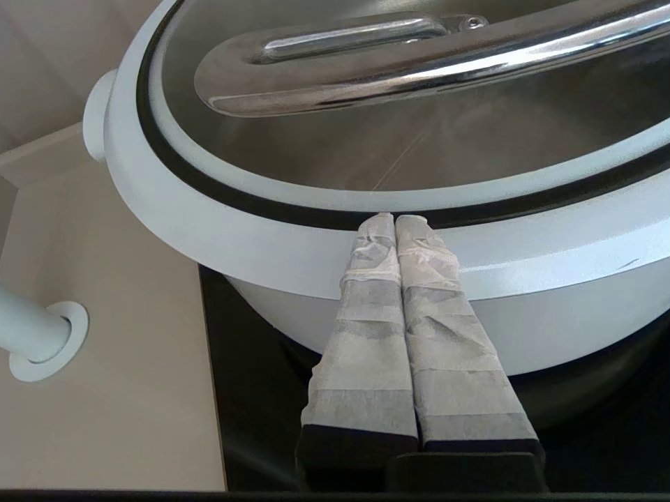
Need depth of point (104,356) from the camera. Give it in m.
roughly 0.298 m
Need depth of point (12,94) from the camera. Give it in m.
roughly 0.422 m
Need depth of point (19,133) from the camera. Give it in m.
roughly 0.445 m
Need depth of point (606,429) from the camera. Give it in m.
roughly 0.200 m
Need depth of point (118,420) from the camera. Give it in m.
roughly 0.267 m
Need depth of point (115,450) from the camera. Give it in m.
roughly 0.256 m
